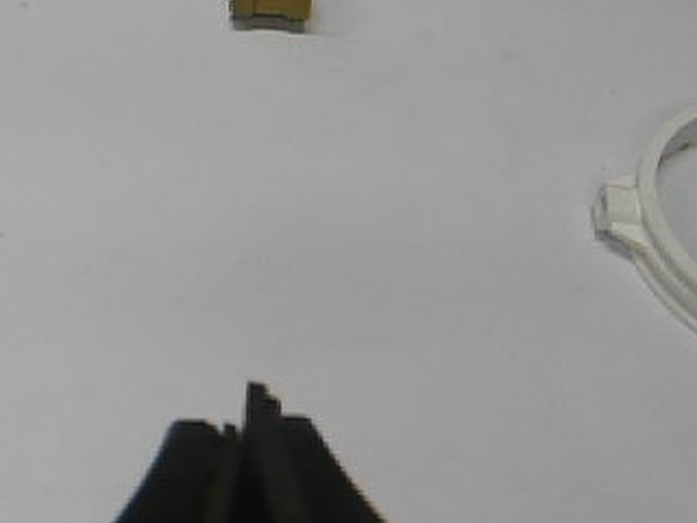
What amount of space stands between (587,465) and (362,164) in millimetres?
142

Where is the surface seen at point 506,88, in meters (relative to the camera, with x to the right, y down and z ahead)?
(0.066, -0.073, 0.461)

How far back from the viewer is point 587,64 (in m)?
0.477

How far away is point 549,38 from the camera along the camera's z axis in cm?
48.4

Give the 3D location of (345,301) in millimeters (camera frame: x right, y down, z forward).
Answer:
(-1, 14, 384)

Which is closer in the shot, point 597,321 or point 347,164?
point 597,321

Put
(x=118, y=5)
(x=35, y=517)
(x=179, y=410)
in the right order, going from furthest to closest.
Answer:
(x=118, y=5)
(x=179, y=410)
(x=35, y=517)

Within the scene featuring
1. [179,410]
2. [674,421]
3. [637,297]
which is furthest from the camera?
[637,297]

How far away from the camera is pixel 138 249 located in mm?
383

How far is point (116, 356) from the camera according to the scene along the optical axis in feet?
1.168

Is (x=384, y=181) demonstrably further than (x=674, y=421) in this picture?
Yes

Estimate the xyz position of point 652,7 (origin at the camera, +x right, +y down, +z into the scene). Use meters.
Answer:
(0.137, -0.116, 0.505)

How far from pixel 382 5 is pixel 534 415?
8.16 inches

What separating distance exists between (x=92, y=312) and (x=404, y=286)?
0.112 meters

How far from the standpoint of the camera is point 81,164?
40.3 cm

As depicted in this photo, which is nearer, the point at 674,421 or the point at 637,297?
the point at 674,421

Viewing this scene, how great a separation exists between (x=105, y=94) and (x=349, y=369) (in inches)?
6.11

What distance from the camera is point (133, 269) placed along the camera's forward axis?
37.8 cm

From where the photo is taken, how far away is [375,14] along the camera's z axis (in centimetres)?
47.8

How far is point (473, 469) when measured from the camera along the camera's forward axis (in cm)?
35.2

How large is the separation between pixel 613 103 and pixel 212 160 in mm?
174

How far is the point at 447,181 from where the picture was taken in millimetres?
425

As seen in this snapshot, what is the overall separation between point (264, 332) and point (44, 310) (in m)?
0.077
